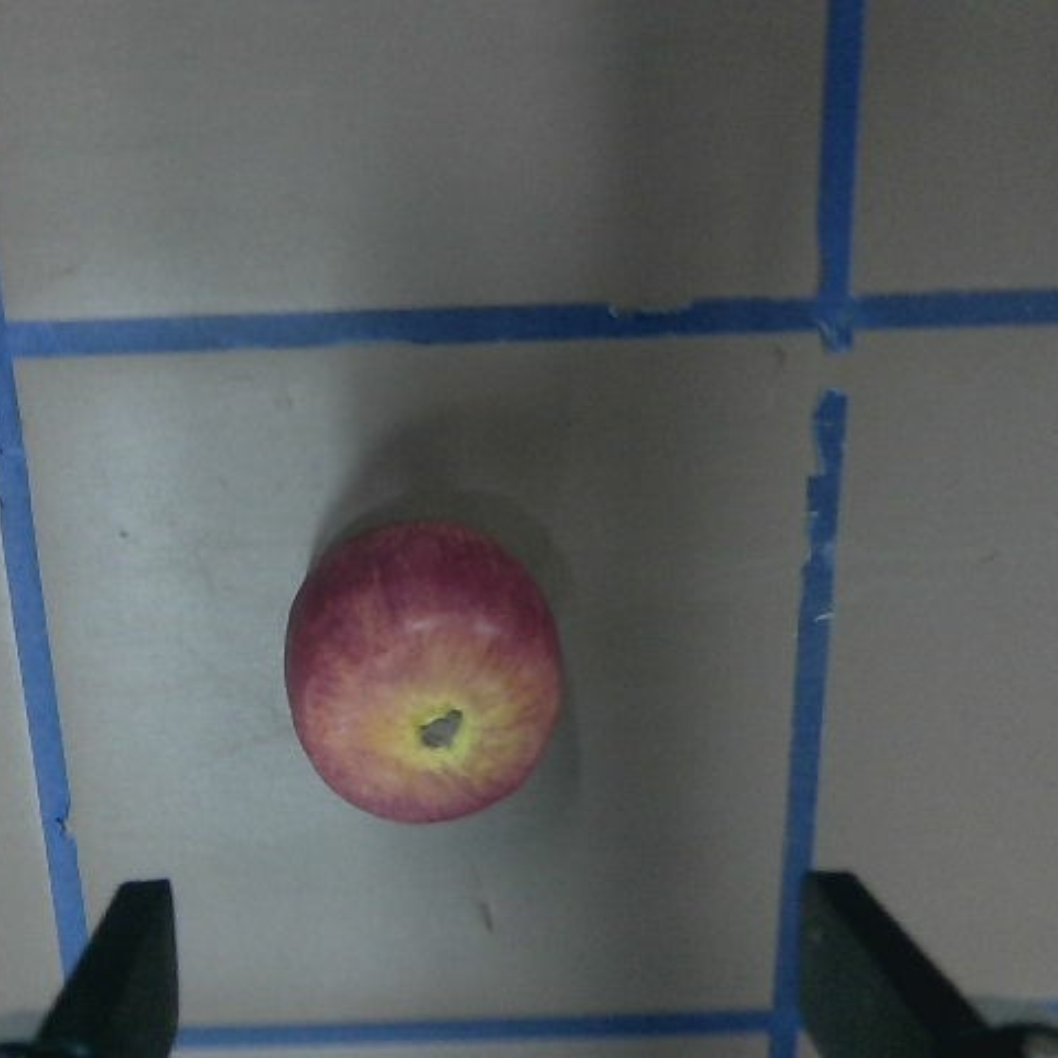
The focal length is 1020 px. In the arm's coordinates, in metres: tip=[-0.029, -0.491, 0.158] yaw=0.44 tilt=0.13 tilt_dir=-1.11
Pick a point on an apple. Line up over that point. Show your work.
Apple: pixel (422, 629)
Spot straight below the gripper: (453, 682)
Offset right in the picture ≈ -0.008 m
Offset up in the picture ≈ 0.014 m
Picture right, in the arm's axes = (cos(yaw), sin(yaw)) = (cos(0.44), sin(0.44)) = (0.905, 0.426)
Picture up, in the arm's axes = (-sin(yaw), cos(yaw)) = (-0.426, 0.905)
Move = offset right * picture right + offset up * picture up = -0.008 * (0.905, 0.426) + 0.014 * (-0.426, 0.905) = (-0.013, 0.009) m
New position = tip + move = (-0.029, -0.491) + (-0.013, 0.009) = (-0.042, -0.482) m
Length of the move = sqrt((-0.013)^2 + 0.009^2) = 0.016 m
Already lined up (within 0.02 m)? 0.016 < 0.02, so yes
